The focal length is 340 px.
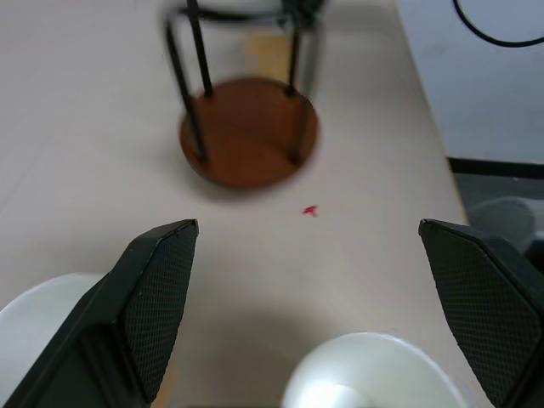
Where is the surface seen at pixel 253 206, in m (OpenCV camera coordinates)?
(-0.016, 0.001, 0.280)

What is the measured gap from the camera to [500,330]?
6.7 centimetres

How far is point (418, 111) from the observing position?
1.174 ft

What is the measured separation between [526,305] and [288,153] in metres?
0.21

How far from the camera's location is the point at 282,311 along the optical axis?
0.769 ft

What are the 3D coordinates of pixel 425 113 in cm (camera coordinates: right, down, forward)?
(16.4, -9.9, 35.7)

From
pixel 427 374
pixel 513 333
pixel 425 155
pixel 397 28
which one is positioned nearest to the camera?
pixel 513 333

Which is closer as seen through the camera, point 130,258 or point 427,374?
point 130,258

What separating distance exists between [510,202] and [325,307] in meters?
0.31

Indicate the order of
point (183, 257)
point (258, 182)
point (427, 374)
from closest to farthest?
point (183, 257)
point (427, 374)
point (258, 182)

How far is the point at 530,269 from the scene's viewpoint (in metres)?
0.07

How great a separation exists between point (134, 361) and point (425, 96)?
39.8cm

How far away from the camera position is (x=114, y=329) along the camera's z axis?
5.7cm

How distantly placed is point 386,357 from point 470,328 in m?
0.09

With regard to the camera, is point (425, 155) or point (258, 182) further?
point (425, 155)

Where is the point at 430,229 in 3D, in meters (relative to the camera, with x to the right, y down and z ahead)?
(0.046, 0.007, 0.098)

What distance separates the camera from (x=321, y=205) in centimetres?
28.5

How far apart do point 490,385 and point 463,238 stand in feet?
0.10

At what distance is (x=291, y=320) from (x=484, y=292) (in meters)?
0.17

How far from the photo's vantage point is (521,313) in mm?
61

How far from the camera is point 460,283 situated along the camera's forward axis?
0.08 meters

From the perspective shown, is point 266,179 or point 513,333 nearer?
point 513,333

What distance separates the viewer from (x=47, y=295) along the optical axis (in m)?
0.15
